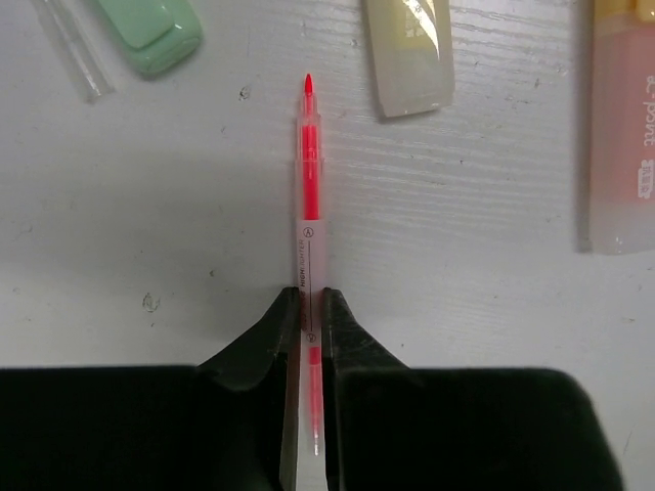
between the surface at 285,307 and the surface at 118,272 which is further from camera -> the surface at 118,272
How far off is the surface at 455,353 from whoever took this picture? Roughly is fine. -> 162 mm
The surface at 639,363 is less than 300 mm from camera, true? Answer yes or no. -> yes
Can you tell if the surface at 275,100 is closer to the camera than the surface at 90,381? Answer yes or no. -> no
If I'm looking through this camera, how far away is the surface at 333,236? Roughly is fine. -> 143 mm
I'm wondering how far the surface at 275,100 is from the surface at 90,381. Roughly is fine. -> 112 mm
